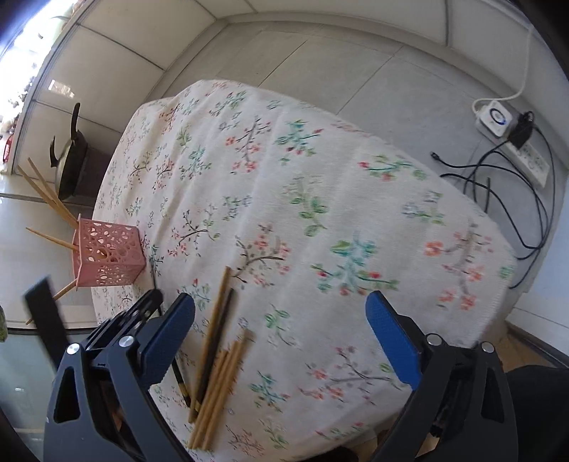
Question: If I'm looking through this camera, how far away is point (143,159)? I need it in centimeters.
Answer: 29.1

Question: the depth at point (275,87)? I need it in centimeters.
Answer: 52.7

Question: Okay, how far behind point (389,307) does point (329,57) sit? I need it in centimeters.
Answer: 37.0

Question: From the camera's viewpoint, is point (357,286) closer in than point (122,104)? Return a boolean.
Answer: true

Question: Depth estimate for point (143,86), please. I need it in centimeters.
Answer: 75.8

